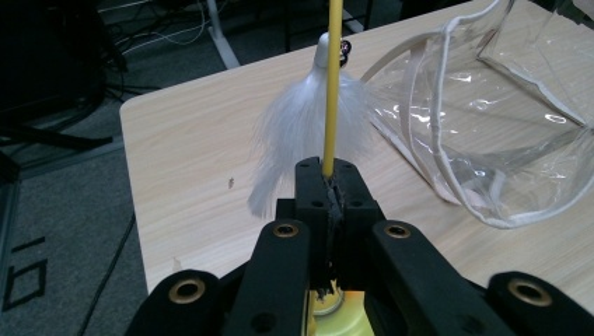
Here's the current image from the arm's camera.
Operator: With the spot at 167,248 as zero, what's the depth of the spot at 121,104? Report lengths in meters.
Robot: 1.100 m
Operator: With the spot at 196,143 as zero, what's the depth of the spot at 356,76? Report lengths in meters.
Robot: 0.080 m
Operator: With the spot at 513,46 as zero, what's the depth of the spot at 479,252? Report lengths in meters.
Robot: -0.191 m
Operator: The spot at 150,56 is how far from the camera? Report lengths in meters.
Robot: 1.654 m
